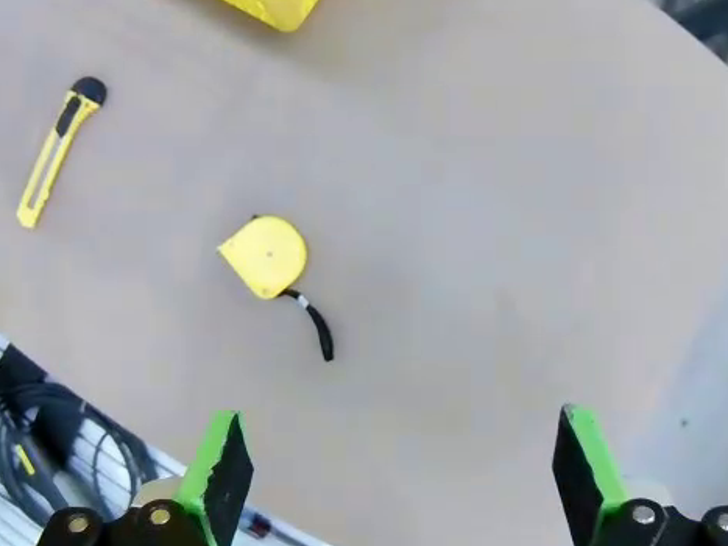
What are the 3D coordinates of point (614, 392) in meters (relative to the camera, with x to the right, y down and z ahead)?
(0.231, 0.113, 0.482)

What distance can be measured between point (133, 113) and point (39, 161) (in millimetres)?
99

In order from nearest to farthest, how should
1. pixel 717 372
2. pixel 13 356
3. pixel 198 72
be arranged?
pixel 198 72, pixel 13 356, pixel 717 372

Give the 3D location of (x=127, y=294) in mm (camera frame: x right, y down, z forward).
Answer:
(-206, 20, 463)

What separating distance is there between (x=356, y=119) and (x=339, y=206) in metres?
0.074

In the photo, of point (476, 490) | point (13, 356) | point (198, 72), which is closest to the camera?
point (198, 72)

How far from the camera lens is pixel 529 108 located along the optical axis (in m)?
0.459

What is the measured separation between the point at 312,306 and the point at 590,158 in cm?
27.2

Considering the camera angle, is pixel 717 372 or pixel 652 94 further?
pixel 717 372

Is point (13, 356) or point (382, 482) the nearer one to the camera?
point (382, 482)

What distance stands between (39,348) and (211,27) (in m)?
0.329

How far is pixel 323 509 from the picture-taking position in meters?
0.481

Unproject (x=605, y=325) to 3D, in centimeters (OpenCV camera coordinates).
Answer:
(21.6, 4.9, 47.6)

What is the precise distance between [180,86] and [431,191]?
233 millimetres

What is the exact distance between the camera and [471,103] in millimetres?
457

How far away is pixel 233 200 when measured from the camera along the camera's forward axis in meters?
0.459

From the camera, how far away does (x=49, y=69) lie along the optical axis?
17.56 inches

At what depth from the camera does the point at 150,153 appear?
45.5 cm

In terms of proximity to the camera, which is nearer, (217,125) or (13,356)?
(217,125)

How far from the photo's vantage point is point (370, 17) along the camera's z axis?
0.449 metres

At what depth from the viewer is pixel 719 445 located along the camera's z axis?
1.487 meters

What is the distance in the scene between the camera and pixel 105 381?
0.469 m

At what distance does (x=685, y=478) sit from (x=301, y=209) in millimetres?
1625
